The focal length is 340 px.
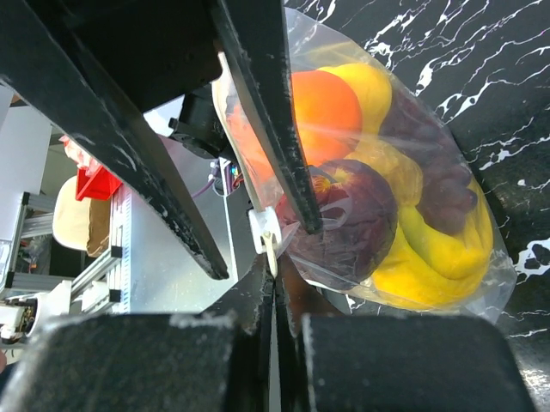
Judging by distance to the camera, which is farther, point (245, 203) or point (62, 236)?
point (62, 236)

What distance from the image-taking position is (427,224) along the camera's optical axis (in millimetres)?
207

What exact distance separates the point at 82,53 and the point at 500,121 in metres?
0.344

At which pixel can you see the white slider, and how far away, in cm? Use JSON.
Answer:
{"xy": [265, 230], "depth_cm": 12.2}

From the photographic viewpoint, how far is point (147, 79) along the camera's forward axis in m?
0.122

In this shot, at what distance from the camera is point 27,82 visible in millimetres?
80

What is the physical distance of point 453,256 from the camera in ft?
0.684

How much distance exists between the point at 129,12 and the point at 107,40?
11 millimetres

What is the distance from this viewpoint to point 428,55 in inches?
14.85

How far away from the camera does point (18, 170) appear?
79.82 inches

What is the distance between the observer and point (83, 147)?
0.296 feet

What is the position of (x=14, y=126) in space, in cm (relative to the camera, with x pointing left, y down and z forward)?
(160.6, -50.6, 202.1)

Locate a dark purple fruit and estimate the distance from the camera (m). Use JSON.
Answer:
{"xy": [361, 215], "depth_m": 0.167}

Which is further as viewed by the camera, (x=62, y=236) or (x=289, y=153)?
(x=62, y=236)

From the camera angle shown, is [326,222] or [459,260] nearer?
[326,222]

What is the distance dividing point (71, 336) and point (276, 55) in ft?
0.274

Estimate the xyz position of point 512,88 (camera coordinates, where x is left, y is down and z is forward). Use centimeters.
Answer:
(-21.8, -11.3, 31.0)

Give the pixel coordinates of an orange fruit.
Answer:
(322, 106)

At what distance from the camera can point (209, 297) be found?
53.4 centimetres

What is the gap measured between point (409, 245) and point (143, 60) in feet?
0.543
